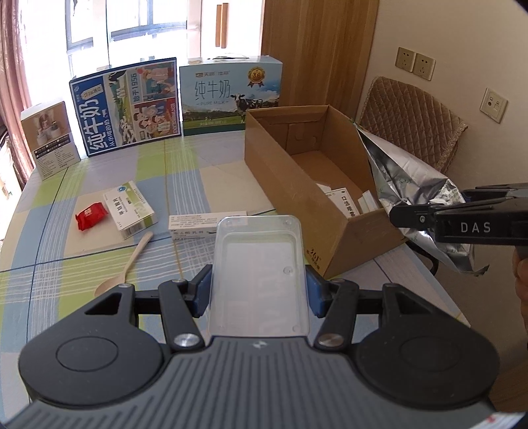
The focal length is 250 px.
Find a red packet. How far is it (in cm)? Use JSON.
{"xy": [90, 216], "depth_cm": 37.5}
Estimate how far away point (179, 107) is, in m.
0.578
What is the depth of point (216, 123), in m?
0.641
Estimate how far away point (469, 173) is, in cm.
59.2
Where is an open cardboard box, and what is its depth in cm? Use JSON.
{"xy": [296, 184], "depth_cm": 34.6}
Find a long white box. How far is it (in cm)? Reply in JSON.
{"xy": [198, 224], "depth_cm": 36.8}
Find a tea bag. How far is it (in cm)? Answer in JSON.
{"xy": [405, 184], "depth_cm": 17.8}
